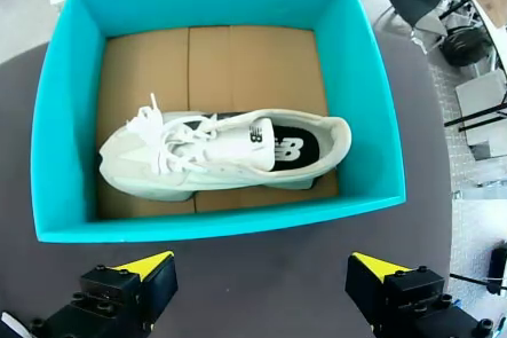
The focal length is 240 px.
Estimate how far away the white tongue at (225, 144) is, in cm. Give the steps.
True span ≈ 7.2 cm
Opposite edges: (199, 144), (274, 144)
Span in pixels = 274 - 199 = 75 px
Distance = focal length * true span / span in pixels = 240 * 7.2 / 75 = 23.0 cm
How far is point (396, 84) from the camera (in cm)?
40.7
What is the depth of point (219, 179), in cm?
22.8
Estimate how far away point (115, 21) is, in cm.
25.7
